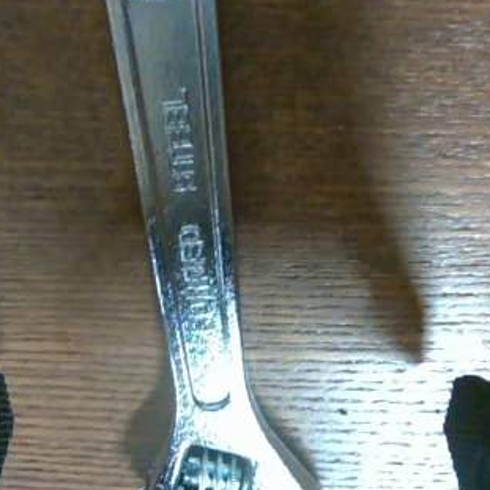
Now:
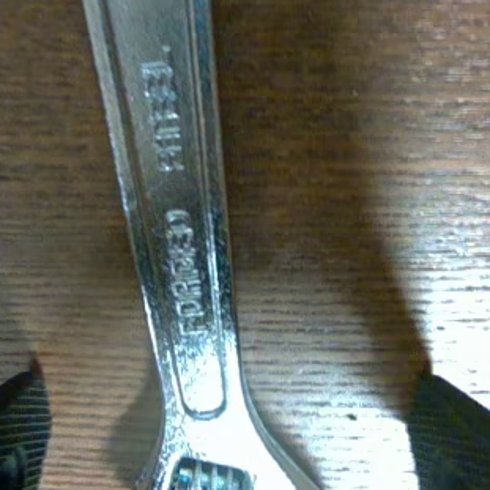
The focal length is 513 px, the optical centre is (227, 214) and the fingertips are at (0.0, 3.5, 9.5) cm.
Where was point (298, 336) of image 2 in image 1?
[294, 337]
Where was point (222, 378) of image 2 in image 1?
[228, 373]
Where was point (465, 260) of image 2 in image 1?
[439, 270]
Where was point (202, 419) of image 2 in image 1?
[209, 410]
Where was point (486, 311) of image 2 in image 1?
[459, 315]
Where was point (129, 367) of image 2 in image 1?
[145, 365]
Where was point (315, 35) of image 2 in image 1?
[308, 79]
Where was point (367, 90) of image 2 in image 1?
[352, 124]
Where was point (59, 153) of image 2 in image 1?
[89, 176]
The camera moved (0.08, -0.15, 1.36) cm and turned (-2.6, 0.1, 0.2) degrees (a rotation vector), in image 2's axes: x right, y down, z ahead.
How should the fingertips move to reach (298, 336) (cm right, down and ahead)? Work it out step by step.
Same point in image 1: (294, 337)
Lens distortion: small
With the camera's turn undone = (294, 337) rotated by (2.6, -0.1, -0.2) degrees = (293, 312)
Shift in y = 312 - 336 = -24 px
Pixels from centre = 312 - 214 = 98 px
Depth = (focal length * move down - pixels from centre * move ahead) / shift = (513 * (-0.15) - 98 * 1.36) / (-24) = (-76.95 - 133.28) / (-24) = -210.23 / (-24) = 8.8 cm
Right of the camera = (x - centre x) * depth / focal length = (298 - 227) * 8.8 / 513 = 1.2 cm
Down from the camera = (y - centre y) * depth / focal length = (336 - 214) * 8.8 / 513 = 2.1 cm
Offset = (right, down, depth) - fingertips = (1.2, 2.1, 8.8) - (0.0, 3.5, 9.5) = (1.2, -1.4, -0.7) cm
Between the fingers? maybe
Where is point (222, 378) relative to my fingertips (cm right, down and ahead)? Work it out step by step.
Same point in image 1: (228, 373)
Lens distortion: small
With the camera's turn undone = (228, 373) rotated by (2.6, -0.1, -0.2) degrees = (228, 348)
Shift in y = 348 - 378 = -30 px
Pixels from centre = 348 - 214 = 134 px
Depth = (focal length * move down - pixels from centre * move ahead) / shift = (513 * (-0.15) - 134 * 1.36) / (-30) = (-76.95 - 182.24) / (-30) = -259.19 / (-30) = 8.6 cm
Right of the camera = (x - centre x) * depth / focal length = (222 - 227) * 8.6 / 513 = -0.1 cm
Down from the camera = (y - centre y) * depth / focal length = (378 - 214) * 8.6 / 513 = 2.7 cm
Offset = (right, down, depth) - fingertips = (-0.1, 2.7, 8.6) - (0.0, 3.5, 9.5) = (-0.1, -0.8, -0.9) cm
Between the fingers? yes
